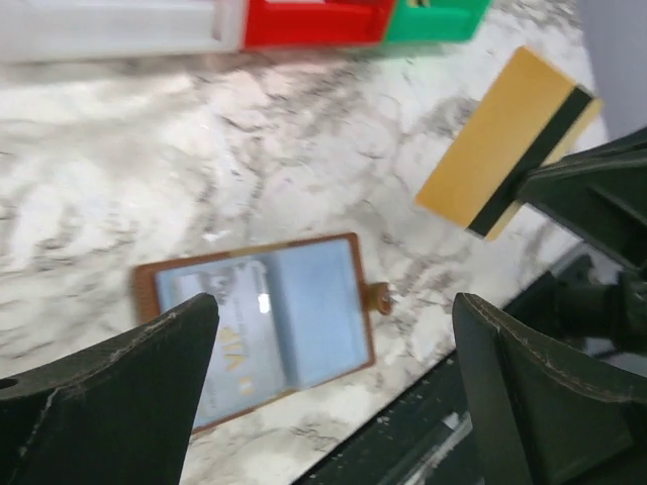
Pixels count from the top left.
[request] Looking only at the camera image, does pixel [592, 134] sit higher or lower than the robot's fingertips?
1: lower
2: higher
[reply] 2
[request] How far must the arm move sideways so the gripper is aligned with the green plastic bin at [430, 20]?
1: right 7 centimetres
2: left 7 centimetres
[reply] 1
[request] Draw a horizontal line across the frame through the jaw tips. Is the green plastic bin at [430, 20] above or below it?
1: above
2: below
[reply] 1
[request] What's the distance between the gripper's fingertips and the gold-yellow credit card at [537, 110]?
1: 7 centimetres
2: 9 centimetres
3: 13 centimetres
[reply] 3
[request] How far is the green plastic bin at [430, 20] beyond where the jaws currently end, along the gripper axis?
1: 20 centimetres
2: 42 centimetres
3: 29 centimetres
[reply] 3
